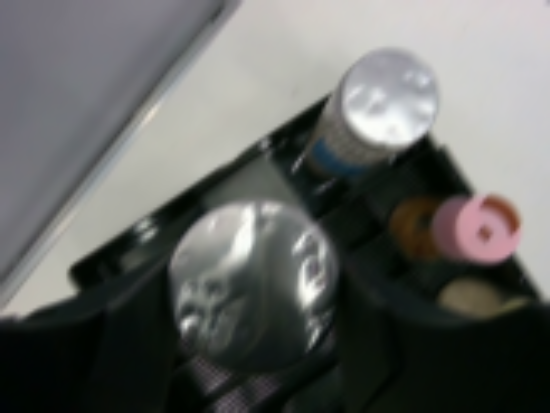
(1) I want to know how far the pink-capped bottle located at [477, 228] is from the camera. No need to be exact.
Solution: About 228 millimetres.
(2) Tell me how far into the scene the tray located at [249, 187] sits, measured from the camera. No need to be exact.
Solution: About 330 millimetres.
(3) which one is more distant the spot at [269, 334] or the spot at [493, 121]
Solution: The spot at [493, 121].
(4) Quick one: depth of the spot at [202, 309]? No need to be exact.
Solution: About 104 millimetres.
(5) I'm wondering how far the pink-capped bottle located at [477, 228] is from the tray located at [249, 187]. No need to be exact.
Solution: About 195 millimetres.
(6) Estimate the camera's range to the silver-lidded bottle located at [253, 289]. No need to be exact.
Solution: About 104 millimetres.
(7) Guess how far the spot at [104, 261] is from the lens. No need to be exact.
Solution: About 311 millimetres.
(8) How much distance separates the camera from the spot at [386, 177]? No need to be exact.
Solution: About 326 millimetres.
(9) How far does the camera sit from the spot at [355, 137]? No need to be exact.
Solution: About 195 millimetres.
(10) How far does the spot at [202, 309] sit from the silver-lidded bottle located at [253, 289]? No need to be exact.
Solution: About 17 millimetres.
